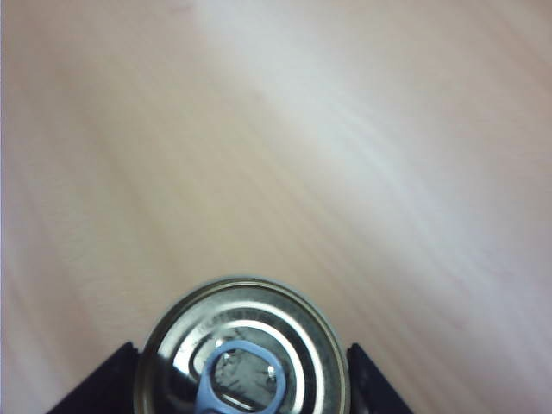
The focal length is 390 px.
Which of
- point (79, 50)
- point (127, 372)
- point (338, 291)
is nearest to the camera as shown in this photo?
point (127, 372)

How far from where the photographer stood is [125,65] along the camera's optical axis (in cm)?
26.7

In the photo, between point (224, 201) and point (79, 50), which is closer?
point (224, 201)

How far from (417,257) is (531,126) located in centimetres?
11.6

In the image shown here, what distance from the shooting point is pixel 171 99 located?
10.00 inches

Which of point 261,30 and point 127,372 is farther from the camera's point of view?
point 261,30

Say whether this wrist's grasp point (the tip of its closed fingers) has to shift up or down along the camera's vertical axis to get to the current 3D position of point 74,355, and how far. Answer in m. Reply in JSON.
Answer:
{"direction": "down", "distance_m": 0.035}

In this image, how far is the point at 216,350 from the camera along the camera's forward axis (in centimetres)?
9.9

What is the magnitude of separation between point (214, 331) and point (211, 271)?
10.7cm

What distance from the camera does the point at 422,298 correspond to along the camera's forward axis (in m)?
0.198

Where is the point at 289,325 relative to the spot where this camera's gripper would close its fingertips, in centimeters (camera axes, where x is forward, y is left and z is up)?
(0.5, -1.1, 0.6)

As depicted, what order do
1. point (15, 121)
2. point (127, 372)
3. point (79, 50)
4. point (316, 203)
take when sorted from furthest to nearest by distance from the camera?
point (79, 50), point (15, 121), point (316, 203), point (127, 372)

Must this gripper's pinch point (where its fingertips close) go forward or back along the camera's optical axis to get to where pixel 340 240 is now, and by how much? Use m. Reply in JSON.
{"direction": "forward", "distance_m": 0.116}

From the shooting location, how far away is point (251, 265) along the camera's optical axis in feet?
0.680

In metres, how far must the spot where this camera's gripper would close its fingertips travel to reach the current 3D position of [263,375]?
0.006

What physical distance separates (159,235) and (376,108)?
0.153m

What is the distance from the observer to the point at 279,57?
0.268 metres

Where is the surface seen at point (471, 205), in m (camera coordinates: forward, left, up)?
(0.219, -0.106, 0.000)

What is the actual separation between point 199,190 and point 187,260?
0.139 ft

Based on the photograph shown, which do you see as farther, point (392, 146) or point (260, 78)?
point (260, 78)

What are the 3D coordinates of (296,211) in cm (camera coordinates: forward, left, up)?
(22.0, -0.9, -0.3)

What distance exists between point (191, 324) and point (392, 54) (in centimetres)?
23.3

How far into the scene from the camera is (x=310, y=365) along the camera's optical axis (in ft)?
0.319

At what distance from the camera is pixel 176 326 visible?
0.102 meters

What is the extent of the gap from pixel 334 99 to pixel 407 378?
16.5 cm

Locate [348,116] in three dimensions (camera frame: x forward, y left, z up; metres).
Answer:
(0.246, -0.042, 0.056)

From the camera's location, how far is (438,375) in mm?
183
